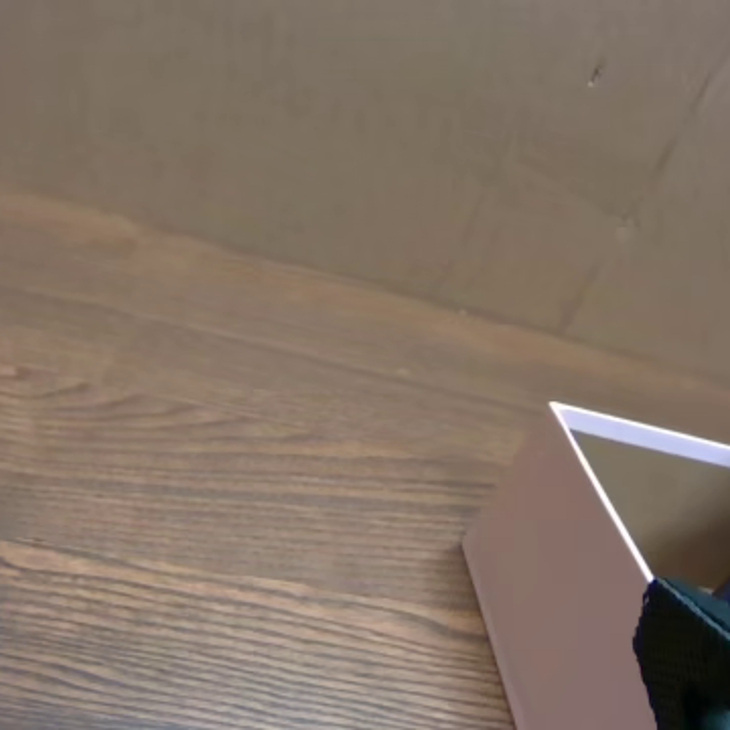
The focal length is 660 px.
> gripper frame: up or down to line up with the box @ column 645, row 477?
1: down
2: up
1
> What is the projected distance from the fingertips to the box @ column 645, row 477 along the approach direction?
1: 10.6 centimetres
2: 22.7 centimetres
2
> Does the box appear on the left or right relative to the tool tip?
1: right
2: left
1
